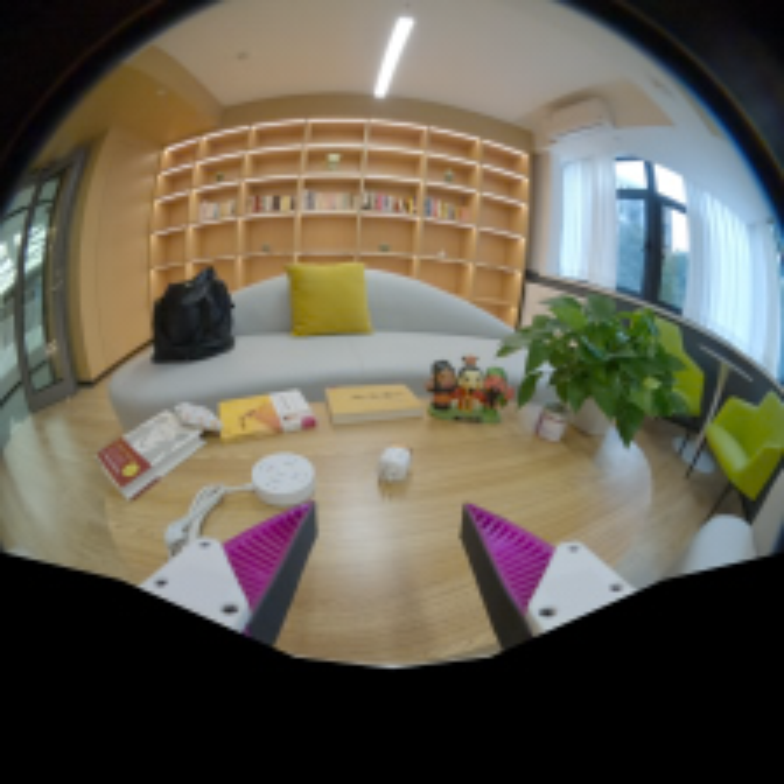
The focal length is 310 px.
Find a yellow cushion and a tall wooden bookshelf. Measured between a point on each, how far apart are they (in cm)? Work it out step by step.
Yellow cushion: at (323, 299), depth ~ 137.5 cm
Tall wooden bookshelf: at (442, 208), depth ~ 264.0 cm
Difference across the image ~ 161.5 cm
Depth difference = 264.0 - 137.5 = 126.5 cm
Total distance = sqrt(difference across the image**2 + depth difference**2) = sqrt(161.5**2 + 126.5**2) = 205.1 cm
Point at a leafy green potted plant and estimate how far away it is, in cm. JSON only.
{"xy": [607, 355], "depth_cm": 49.7}
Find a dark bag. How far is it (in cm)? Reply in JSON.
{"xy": [190, 320], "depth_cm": 93.2}
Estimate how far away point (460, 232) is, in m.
2.831
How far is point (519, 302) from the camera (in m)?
3.071
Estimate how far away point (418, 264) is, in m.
2.737
